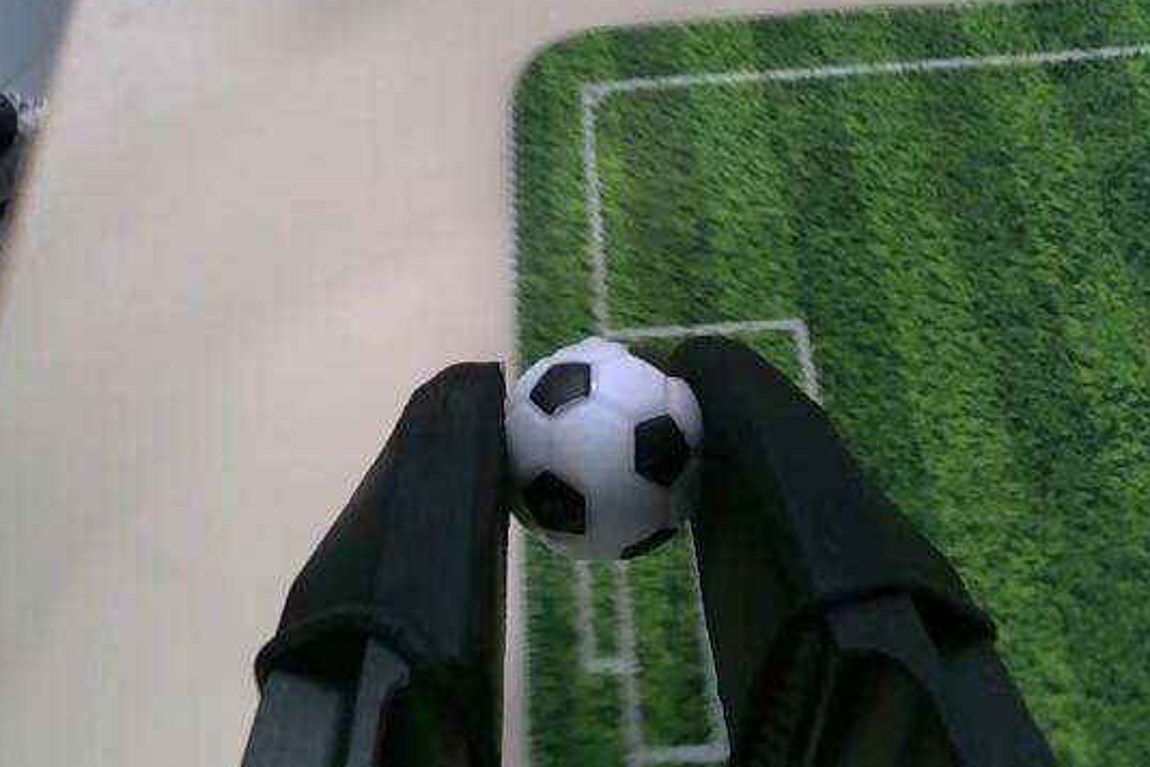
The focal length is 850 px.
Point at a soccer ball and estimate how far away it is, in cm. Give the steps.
Location: (601, 429)
Opposite edges: (604, 341), (604, 559)
Size in the image = 559 - 341 = 218 px
Physical size: about 2.2 cm
Distance = focal length * physical size / size in the image = 850 * 2.2 / 218 = 8.6 cm
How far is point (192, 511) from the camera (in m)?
0.13
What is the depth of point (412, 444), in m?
0.08
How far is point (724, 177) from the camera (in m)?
0.14
